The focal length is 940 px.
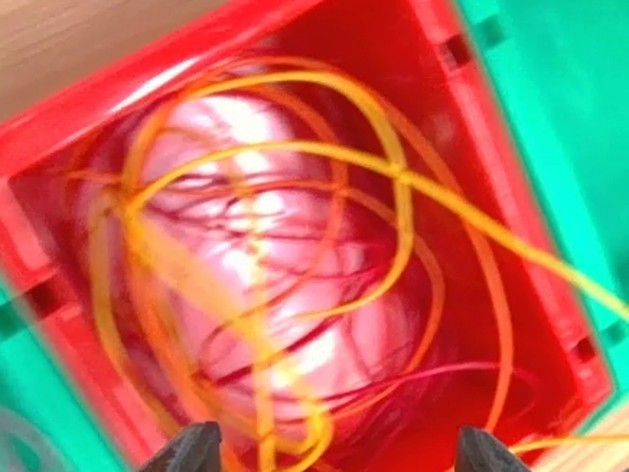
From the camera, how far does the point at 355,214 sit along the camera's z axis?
0.304 meters

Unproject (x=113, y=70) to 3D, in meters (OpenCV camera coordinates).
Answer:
(-0.042, -0.034, 0.202)

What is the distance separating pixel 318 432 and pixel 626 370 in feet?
0.327

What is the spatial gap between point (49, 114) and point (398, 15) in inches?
3.41

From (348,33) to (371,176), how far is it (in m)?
0.051

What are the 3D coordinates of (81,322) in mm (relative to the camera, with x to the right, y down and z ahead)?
(-50, 19, 203)

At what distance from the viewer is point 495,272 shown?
9.95 inches

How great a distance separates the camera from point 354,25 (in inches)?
9.83

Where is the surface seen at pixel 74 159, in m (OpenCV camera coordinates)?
(-0.065, -0.020, 0.260)

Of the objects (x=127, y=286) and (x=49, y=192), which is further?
(x=127, y=286)

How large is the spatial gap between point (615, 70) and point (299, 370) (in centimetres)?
15.4

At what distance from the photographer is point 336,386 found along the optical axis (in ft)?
1.020

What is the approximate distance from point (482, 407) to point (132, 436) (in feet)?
0.424

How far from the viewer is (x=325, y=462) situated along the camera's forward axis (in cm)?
30.8

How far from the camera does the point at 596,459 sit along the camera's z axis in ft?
1.176

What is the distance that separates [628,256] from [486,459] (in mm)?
244

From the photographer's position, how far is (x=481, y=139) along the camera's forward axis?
234 millimetres

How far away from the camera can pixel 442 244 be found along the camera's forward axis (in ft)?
0.908

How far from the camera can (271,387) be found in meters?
0.302
